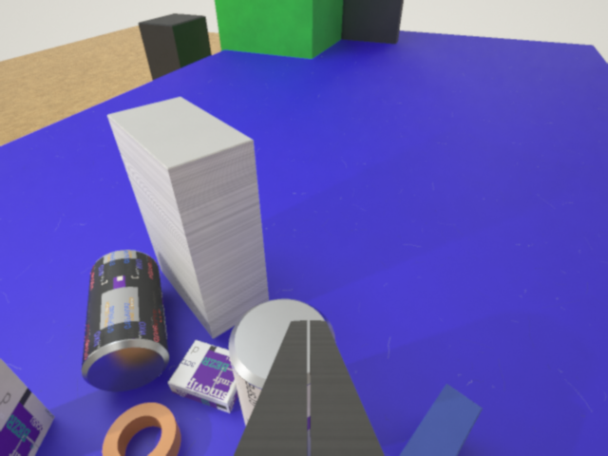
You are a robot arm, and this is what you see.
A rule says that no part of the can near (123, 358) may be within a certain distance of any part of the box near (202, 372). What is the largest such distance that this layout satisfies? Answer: 10 mm
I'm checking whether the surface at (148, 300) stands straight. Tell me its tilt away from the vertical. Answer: 40°
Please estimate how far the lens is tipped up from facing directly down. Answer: 51°
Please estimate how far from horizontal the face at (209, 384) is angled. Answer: 0°
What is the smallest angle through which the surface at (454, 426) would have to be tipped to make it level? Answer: 0°
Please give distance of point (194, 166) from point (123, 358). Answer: 167 mm
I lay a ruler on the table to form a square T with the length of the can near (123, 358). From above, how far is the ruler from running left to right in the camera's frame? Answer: 21°
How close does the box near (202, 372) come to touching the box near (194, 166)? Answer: 16 mm
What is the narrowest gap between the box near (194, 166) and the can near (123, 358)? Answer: 7 mm
